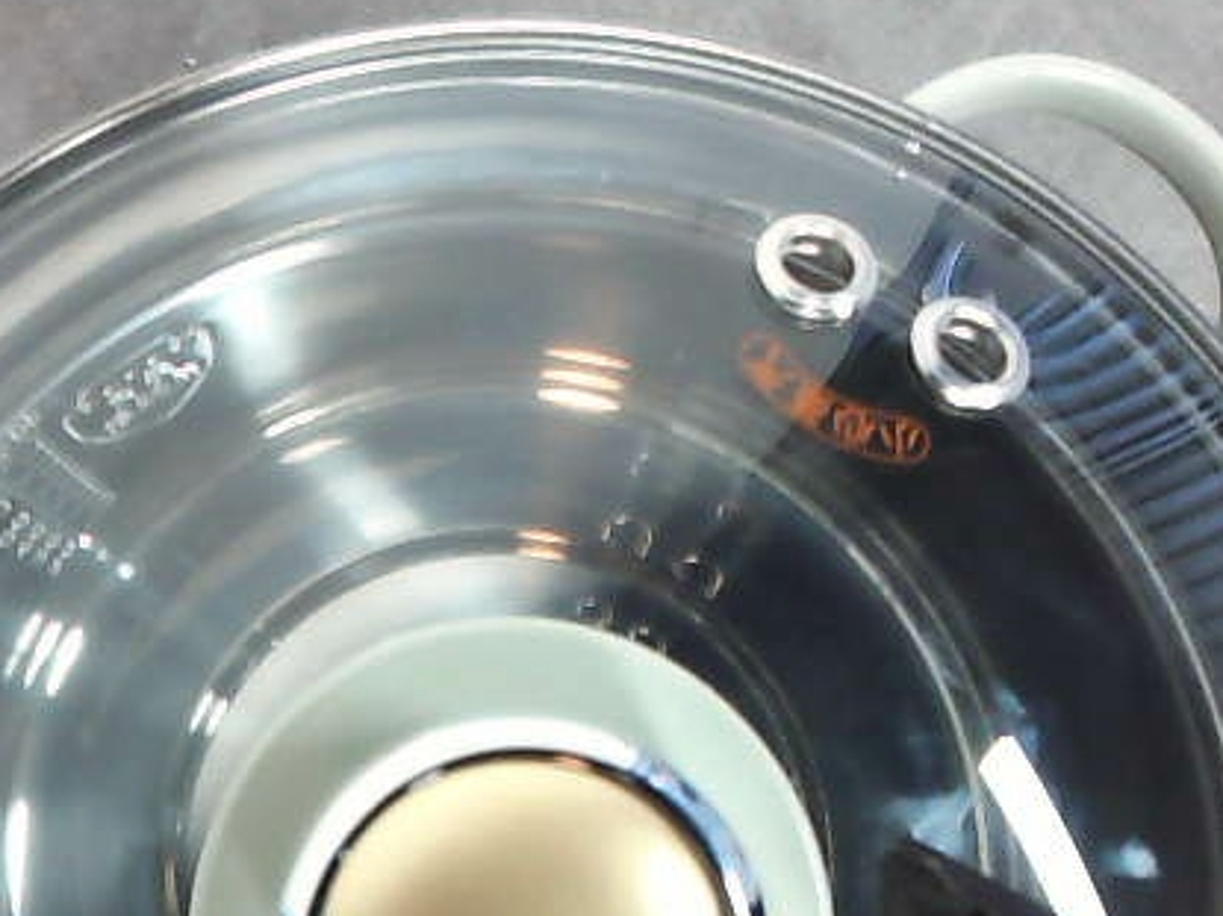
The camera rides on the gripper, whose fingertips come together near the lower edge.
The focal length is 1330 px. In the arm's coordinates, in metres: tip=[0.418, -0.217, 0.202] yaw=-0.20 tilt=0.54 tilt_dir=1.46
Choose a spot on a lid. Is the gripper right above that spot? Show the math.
Lid: pixel (443, 652)
Going straight down, the gripper lands at: (433, 890)
Offset right in the picture ≈ 0.001 m
Offset up in the picture ≈ 0.024 m
Picture right, in the arm's axes = (cos(yaw), sin(yaw)) = (cos(-0.20), sin(-0.20)) = (0.980, -0.199)
Picture up, in the arm's axes = (-sin(yaw), cos(yaw)) = (0.199, 0.980)
Move = offset right × picture right + offset up × picture up = 0.001 × (0.980, -0.199) + 0.024 × (0.199, 0.980) = (0.006, 0.023) m
Goal = tip + move = (0.418, -0.217) + (0.006, 0.023) = (0.424, -0.194) m
Length of the move = √(0.006² + 0.023²) = 0.024 m
Lined up (within 0.02 m)? 0.024 ≥ 0.02, so no
